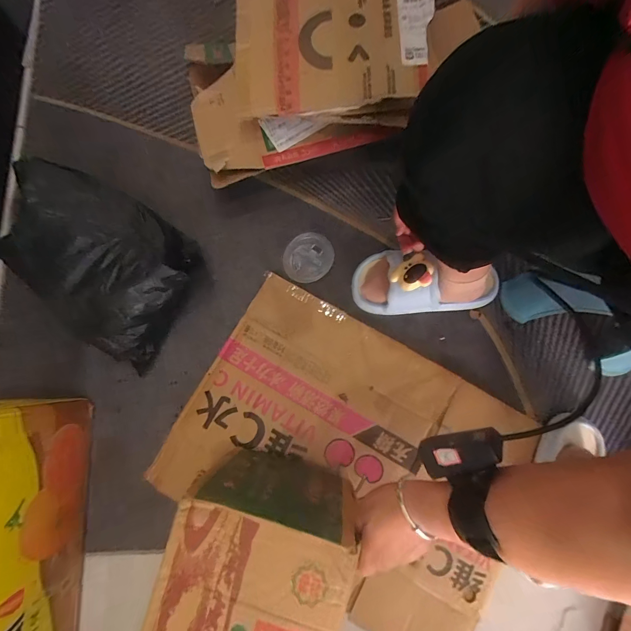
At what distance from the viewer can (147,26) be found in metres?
0.736

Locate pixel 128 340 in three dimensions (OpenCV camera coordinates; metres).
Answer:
(-0.299, 0.039, 0.522)

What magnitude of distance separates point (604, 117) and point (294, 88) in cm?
42.3

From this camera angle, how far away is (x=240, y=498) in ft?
1.175

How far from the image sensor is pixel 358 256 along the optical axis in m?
0.627

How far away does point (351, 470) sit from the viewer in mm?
527

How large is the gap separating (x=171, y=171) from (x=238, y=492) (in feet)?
1.883

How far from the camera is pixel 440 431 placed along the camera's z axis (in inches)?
21.67

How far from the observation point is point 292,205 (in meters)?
0.637

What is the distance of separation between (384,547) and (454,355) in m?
0.353

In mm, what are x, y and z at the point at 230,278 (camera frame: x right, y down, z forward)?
(-154, -67, 589)

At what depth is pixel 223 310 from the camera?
0.583 meters

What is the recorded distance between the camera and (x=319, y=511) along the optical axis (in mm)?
367

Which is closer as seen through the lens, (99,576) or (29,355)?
(99,576)

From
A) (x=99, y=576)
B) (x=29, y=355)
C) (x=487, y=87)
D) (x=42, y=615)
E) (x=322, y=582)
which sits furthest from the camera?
(x=29, y=355)

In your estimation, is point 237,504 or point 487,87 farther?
point 237,504

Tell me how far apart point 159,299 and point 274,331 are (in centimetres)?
19.2

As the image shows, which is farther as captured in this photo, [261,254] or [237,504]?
[261,254]

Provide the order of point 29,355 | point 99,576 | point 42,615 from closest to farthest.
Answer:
1. point 42,615
2. point 99,576
3. point 29,355

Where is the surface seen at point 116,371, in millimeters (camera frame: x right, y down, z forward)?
(-339, 96, 558)

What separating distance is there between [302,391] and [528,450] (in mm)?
387

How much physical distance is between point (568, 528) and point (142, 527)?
58.6cm

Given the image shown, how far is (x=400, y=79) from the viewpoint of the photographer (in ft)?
1.606
